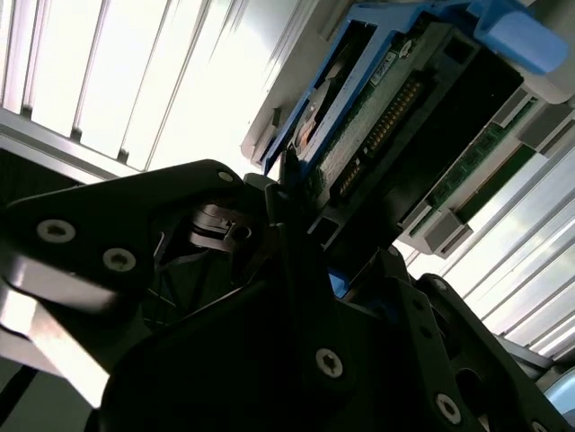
From the viewpoint of this shot, is the surface at x=119, y=274 under 1 inch away? Yes or no?
no

What distance is there between the surface at x=479, y=221 and the surface at x=367, y=378 in inches? Spell it out.
twelve inches

Is the distance from the camera to the surface at x=93, y=233 greater than the distance to the surface at x=359, y=130? Yes or no?
no

Let me check the distance from the surface at x=119, y=274 to the surface at x=527, y=101. (in inches) Spell it out.
eleven inches

Check: the surface at x=367, y=378 nearer than 1 inch to camera? Yes or no?
no

What depth would a depth sensor at the camera report for the surface at x=479, y=221 in inches? Spell it out.
thirteen inches

Quick one: depth of the surface at x=527, y=101 in inches? Spell it out.
ten inches

how far apart the surface at x=359, y=130 and the surface at x=27, y=415
(in inches) Spell it out.
fifty-four inches

